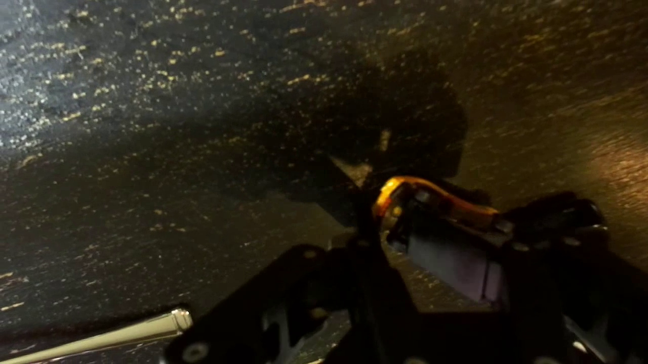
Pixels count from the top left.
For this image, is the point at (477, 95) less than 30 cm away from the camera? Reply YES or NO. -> YES.
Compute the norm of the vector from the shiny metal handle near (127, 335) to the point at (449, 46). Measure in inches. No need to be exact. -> Around 8 in.
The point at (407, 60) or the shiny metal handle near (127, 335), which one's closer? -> The point at (407, 60) is nearer the lens.
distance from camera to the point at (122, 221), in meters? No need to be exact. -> 0.16 m.
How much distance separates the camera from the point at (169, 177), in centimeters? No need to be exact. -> I'd estimate 16 cm.
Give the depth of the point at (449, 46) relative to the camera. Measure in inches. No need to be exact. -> Somewhere near 6 in.
